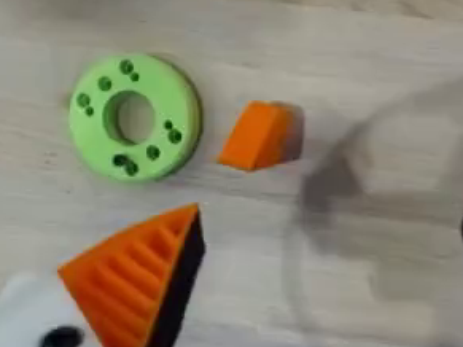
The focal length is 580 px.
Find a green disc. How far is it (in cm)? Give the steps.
Position in the image: (126, 161)
Opposite edges: (69, 118), (201, 118)
Size in pixels = 201 - 69 = 132 px
Physical size ~ 9.3 cm
Distance from the camera = focal length * physical size / size in pixels = 580 * 9.3 / 132 = 40.9 cm
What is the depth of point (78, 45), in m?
0.42
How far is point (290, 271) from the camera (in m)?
0.41
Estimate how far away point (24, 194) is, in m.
0.43
